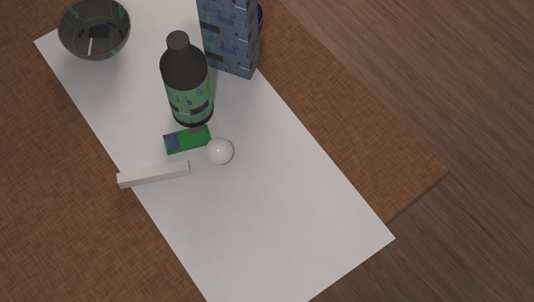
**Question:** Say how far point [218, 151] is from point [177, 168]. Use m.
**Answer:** 0.06 meters

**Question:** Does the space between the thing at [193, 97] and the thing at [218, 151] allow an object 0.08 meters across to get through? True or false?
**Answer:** false

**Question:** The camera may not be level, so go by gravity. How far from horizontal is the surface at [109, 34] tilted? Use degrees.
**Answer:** 0°

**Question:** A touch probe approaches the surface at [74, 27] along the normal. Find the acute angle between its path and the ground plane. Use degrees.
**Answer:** 32°

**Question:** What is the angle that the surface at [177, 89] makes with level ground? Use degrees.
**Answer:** 90°

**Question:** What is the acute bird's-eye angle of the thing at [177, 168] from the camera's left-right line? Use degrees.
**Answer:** 12°

